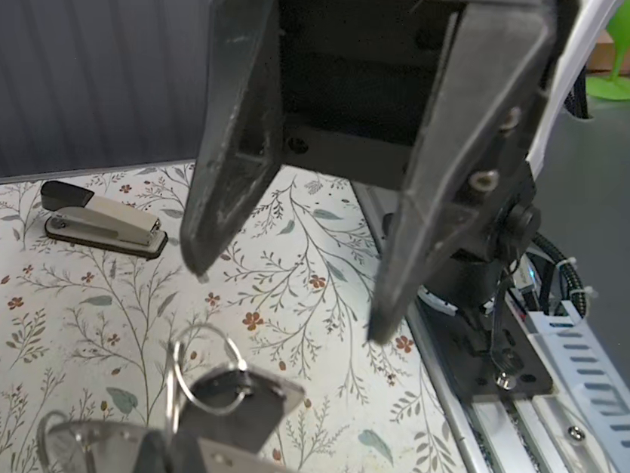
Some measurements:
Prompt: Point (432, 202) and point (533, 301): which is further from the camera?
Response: point (533, 301)

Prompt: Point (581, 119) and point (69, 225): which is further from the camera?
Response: point (581, 119)

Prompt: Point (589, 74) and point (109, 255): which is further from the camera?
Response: point (589, 74)

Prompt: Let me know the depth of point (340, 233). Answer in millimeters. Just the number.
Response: 582

